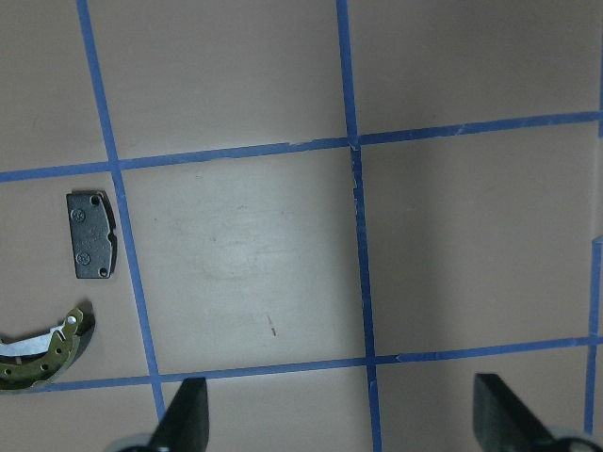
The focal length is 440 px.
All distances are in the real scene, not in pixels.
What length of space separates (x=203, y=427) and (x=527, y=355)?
0.44 metres

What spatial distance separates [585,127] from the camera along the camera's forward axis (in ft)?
1.39

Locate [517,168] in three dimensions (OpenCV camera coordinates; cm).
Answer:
(21.2, -5.9, 43.3)

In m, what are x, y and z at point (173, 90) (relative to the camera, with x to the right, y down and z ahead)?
(-0.125, -0.132, 0.421)

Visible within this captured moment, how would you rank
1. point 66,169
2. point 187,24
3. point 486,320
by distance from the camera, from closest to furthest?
point 187,24 → point 66,169 → point 486,320

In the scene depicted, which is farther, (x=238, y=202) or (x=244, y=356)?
(x=244, y=356)

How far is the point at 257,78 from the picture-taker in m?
0.42

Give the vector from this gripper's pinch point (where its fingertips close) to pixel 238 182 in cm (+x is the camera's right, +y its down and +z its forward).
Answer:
(-7.8, -10.3, 28.0)

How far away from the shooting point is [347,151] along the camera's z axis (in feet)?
1.42

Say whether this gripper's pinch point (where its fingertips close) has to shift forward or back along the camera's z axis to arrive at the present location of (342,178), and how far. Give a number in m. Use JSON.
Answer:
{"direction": "forward", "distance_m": 0.277}

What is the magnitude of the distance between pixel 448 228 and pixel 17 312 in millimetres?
469

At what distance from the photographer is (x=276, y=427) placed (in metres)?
0.50

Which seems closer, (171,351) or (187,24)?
(187,24)

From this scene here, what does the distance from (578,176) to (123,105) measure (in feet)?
1.49

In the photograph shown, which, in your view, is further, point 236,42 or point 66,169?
point 66,169

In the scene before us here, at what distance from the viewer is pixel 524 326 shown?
47.0 cm

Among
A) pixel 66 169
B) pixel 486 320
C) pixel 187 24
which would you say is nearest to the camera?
pixel 187 24

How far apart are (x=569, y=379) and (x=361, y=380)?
0.23 meters

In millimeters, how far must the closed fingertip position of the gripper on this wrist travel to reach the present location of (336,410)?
368

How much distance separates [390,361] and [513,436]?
37.7 centimetres

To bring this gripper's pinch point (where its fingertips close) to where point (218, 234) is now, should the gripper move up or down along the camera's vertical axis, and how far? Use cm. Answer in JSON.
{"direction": "up", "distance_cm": 5.0}

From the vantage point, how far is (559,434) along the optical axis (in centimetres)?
49.9

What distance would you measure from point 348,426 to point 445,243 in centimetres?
23.6

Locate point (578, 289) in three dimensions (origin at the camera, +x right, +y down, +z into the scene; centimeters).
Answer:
(29.0, 6.5, 46.0)

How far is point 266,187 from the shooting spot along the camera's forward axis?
44.1 cm

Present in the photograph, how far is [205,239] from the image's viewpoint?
0.45 meters

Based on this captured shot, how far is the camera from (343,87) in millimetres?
418
